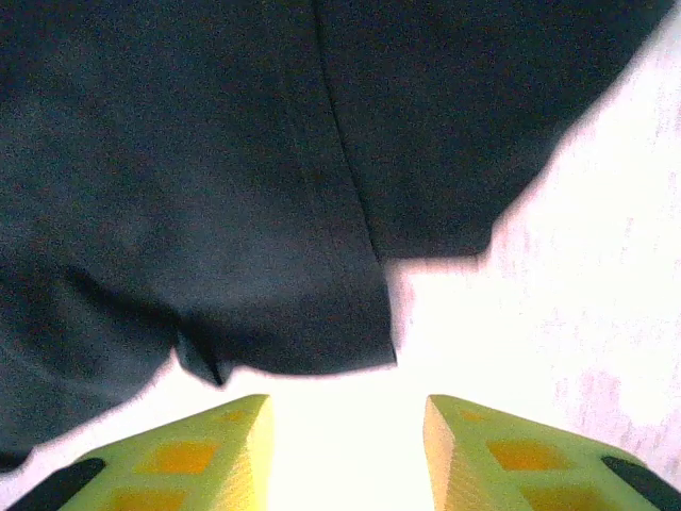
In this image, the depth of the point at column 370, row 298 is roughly 0.214 m.
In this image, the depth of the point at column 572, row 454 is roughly 0.063 m.
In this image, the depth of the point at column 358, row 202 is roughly 0.200 m.
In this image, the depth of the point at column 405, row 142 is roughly 0.189 m.
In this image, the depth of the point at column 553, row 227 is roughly 0.183 m.
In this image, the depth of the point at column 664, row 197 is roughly 0.169 m.
